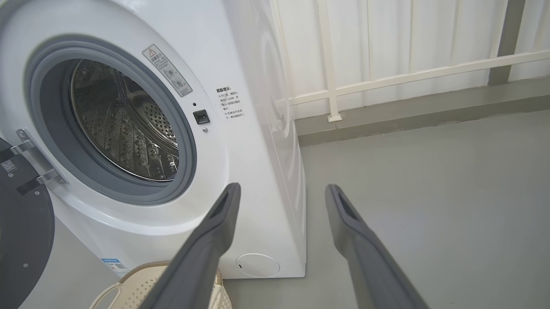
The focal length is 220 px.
- The spot at pixel (247, 97) is how far from the camera? Roughly is fine.
- about 31 cm
- Calculate the distance from the spot at pixel (86, 281) to the spot at pixel (229, 300). Roughly is fine.
- about 57 cm
- Quick check: how far is the spot at pixel (247, 97) from the spot at pixel (349, 129)? Roughly is fine.
- about 85 cm
- closer to camera: the spot at pixel (303, 126) or the spot at pixel (229, 300)?
- the spot at pixel (229, 300)
